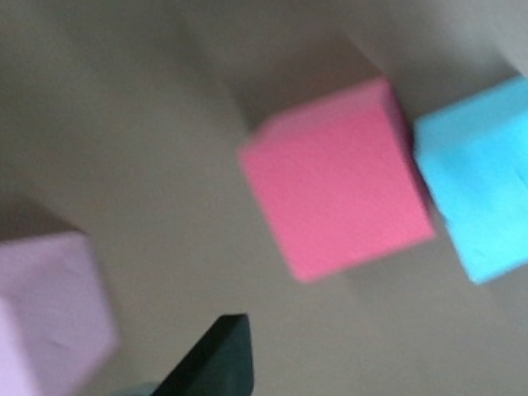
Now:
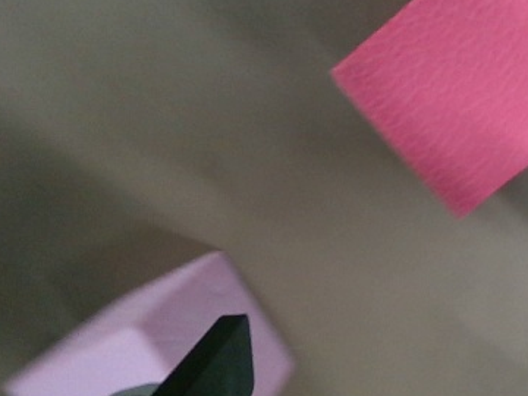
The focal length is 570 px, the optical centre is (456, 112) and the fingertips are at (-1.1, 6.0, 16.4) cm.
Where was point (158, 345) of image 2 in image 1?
[20, 315]
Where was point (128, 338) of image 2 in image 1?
out of view
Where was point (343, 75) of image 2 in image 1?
[248, 159]
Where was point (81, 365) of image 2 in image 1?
out of view
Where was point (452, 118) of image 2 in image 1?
[318, 217]
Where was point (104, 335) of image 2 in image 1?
out of view
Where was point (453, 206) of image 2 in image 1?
[305, 273]
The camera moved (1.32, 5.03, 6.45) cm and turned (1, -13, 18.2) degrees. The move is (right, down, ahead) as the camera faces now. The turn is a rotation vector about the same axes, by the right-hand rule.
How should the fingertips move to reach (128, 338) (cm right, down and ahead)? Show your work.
Same point in image 1: out of view, so can't triangulate
Depth by eye ≈ 19.0 cm
Right of the camera ≈ -11.1 cm
Down from the camera ≈ 7.6 cm
Offset = (right, down, depth) - fingertips = (-11.1, 7.6, 19.0) - (-1.1, 6.0, 16.4) = (-10.0, 1.6, 2.6) cm
If I closed now, would that point be between the fingertips? no
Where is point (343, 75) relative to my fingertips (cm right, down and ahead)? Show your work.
Same point in image 1: (248, 159)
Lens distortion: small
With the camera's turn undone = (248, 159) rotated by (-1, 13, -18.2) degrees = (408, 206)
Parallax in y = 206 - 75 = 131 px
Pixels from centre = 206 - 112 = 94 px
Depth = (focal length · move down - pixels from centre · move ahead) / parallax = (570 · 5.03 - 94 · 6.45) / 131 = (2867.1 - 606.3) / 131 = 2260.8 / 131 = 17.3 cm
Right of the camera = (x - centre x) · depth / focal length = (343 - 456) · 17.3 / 570 = -3.4 cm
Down from the camera = (y - centre y) · depth / focal length = (75 - 112) · 17.3 / 570 = -1.1 cm
Offset = (right, down, depth) - fingertips = (-3.4, -1.1, 17.3) - (-1.1, 6.0, 16.4) = (-2.3, -7.1, 0.9) cm
If I closed now, would that point be between the fingertips? no
